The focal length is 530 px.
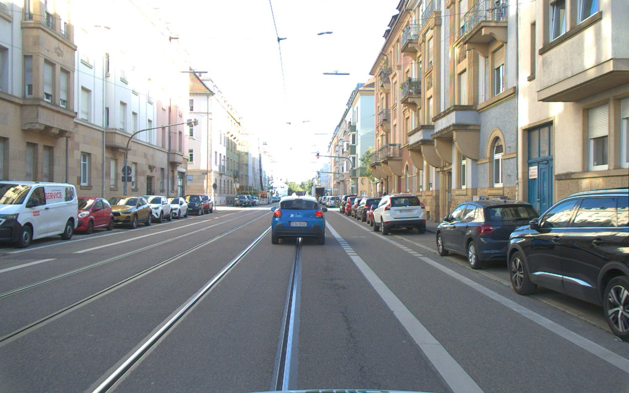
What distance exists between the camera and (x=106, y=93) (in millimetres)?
33020

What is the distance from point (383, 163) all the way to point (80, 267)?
35.0m

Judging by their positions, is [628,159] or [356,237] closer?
[628,159]

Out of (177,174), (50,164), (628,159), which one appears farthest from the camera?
(177,174)

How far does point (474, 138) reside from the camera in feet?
75.0

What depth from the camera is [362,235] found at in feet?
69.8

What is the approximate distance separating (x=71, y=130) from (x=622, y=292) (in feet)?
85.8

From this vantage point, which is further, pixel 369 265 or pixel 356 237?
pixel 356 237

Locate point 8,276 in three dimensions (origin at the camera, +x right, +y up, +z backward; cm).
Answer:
(-594, -152, -1011)

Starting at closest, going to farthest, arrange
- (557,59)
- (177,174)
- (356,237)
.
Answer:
(557,59), (356,237), (177,174)

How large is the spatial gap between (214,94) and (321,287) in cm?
6549

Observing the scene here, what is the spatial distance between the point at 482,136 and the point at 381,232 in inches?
234

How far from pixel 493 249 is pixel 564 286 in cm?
372

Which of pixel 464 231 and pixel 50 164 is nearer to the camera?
pixel 464 231

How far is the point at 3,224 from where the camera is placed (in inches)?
604

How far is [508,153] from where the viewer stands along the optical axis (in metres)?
19.7

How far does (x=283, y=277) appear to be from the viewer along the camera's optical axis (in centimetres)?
992

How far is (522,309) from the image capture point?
753 cm

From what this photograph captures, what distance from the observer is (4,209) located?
15.5 metres

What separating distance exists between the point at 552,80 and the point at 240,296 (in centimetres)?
1039

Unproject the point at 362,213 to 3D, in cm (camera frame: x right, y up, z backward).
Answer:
(275, -124, -3432)

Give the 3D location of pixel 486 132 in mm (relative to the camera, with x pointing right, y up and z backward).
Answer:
(6982, 2423, -22181)

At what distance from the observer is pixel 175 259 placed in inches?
512
